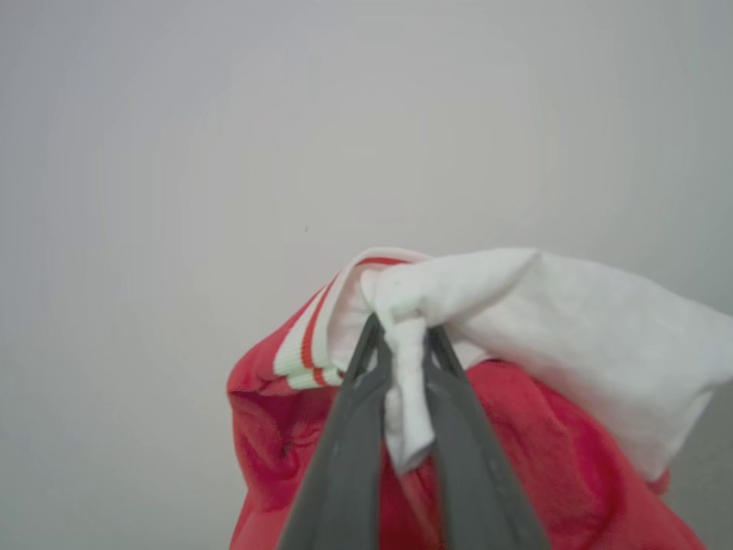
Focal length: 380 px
In this image, which is closer: the point at (217, 283) or the point at (175, 56)? The point at (175, 56) is nearer the lens.
How far is the point at (175, 56) to the point at (88, 318)? I get 11.8 in.
Compute the depth of the point at (532, 192) in camera coordinates. About 16.4 in from the camera.
